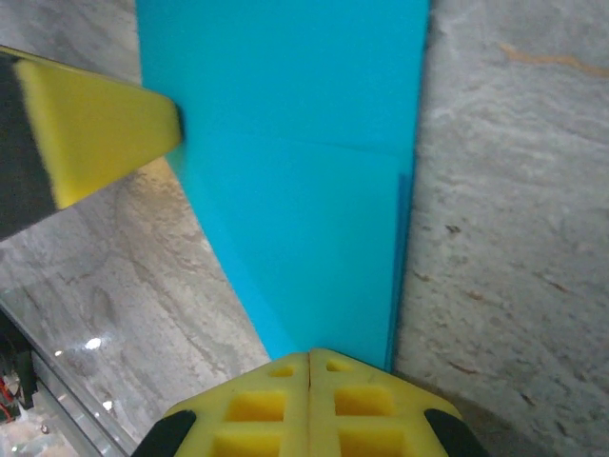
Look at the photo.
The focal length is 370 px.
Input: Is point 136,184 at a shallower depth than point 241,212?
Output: no
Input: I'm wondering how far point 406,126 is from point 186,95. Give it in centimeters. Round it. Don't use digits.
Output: seven centimetres
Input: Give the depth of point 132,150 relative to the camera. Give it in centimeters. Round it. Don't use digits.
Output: ten centimetres
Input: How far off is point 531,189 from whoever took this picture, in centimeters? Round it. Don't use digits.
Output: six centimetres
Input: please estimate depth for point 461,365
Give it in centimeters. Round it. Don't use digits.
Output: eight centimetres
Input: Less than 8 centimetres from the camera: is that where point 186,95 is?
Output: no
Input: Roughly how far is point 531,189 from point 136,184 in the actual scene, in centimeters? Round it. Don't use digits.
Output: thirteen centimetres
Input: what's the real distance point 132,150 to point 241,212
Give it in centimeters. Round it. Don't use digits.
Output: three centimetres
